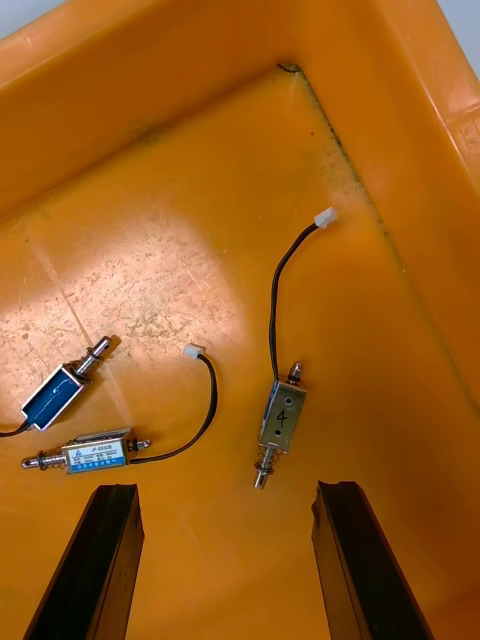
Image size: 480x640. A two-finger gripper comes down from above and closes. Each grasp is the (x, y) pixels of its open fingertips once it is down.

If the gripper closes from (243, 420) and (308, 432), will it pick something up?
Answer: Yes

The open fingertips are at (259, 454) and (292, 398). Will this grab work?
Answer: No

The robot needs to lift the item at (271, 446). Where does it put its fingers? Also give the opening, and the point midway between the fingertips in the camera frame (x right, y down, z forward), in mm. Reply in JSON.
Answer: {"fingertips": [[237, 417], [313, 436]], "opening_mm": 37, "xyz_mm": [21, 55, 185]}

